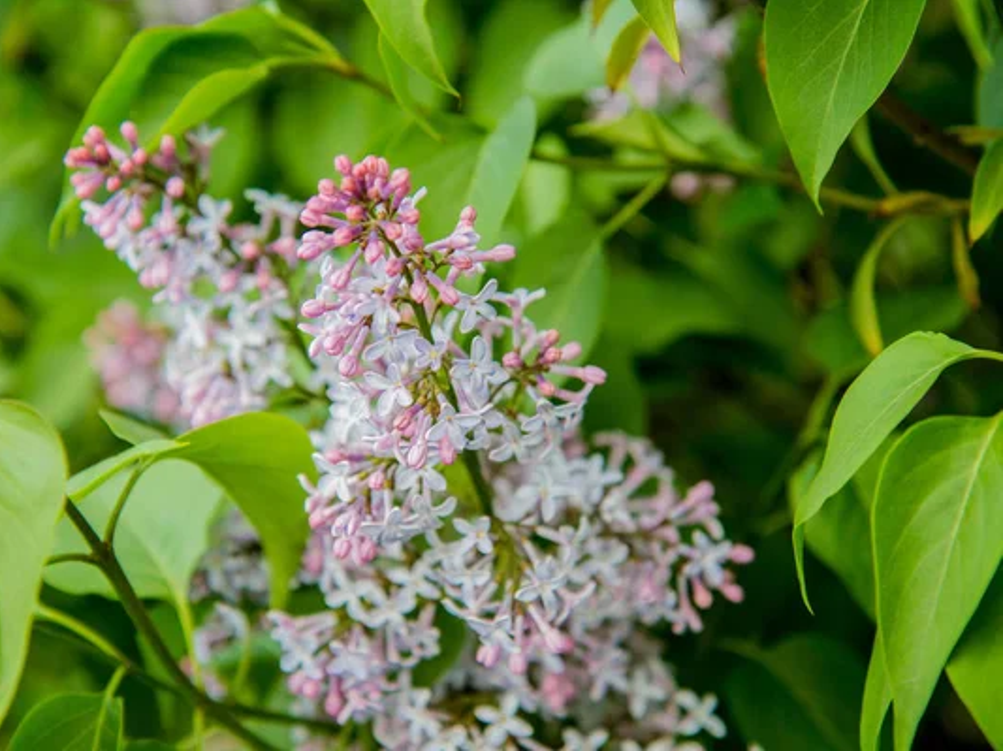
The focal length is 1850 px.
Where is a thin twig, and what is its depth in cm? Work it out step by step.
Pixel: (778, 179)
Opposite edges: (533, 153), (966, 209)
Size in pixels = sqrt((966 - 533)^2 + (209 - 153)^2) = 437 px
Physical size: about 12.0 cm
Depth = focal length * physical size / size in pixels = 1850 * 12.0 / 437 = 50.8 cm
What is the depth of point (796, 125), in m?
0.42
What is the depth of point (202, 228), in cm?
49.0
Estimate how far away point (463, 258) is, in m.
0.41
